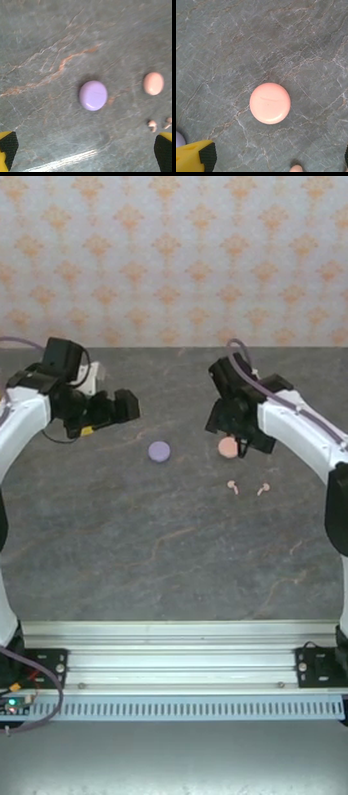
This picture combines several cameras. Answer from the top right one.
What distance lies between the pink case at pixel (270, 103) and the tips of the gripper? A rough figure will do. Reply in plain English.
From the fingertips, the distance to the pink case at pixel (270, 103) comes to 8 cm.
